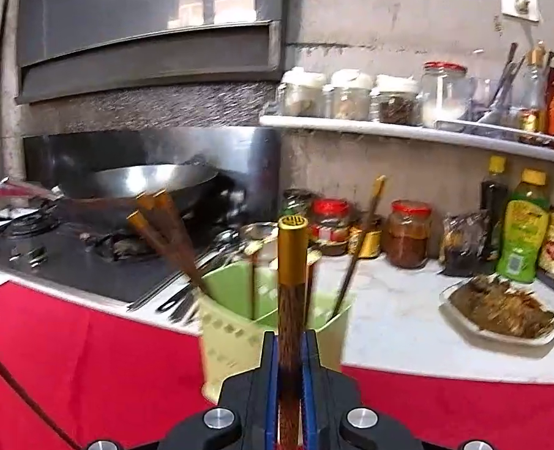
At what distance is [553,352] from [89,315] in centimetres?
72.5

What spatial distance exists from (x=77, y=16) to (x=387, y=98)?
0.859 m

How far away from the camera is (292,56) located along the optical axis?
0.784 metres

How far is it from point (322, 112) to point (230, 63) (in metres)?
0.249

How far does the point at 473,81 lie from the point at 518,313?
16.87 inches

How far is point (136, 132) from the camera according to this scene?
94.8cm

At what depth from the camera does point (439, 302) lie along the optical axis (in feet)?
2.012

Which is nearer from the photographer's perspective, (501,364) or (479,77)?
(501,364)

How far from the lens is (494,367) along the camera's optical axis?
0.427 metres

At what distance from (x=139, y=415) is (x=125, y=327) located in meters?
0.183

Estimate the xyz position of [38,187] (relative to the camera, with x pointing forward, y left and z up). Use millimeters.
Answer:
(587, 434, 76)

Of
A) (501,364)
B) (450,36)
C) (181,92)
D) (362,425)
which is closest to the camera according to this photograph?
(362,425)

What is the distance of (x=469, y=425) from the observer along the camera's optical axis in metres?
0.328

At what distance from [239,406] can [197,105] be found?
88.3cm

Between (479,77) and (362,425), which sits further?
(479,77)

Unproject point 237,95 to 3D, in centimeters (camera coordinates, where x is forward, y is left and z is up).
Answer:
(84.3, 9.2, 30.2)

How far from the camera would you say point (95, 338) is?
0.471 meters

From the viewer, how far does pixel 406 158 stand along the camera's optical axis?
2.541 ft

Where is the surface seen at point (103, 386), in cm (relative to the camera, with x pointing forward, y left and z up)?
(38.1, 20.7, -18.6)

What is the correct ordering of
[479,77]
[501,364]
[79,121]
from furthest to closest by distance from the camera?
[79,121] > [479,77] > [501,364]

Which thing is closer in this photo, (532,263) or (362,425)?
(362,425)

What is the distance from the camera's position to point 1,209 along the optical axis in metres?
1.165

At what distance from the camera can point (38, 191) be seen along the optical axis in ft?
1.934
